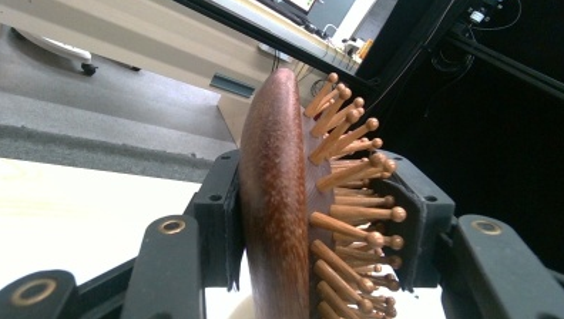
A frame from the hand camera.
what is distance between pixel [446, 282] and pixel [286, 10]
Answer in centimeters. 158.0
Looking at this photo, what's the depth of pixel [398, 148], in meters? 1.440
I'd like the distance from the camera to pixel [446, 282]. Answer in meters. 0.078
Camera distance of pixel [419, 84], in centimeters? 129.2
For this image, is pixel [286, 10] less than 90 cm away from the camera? no
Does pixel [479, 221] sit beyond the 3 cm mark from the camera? yes
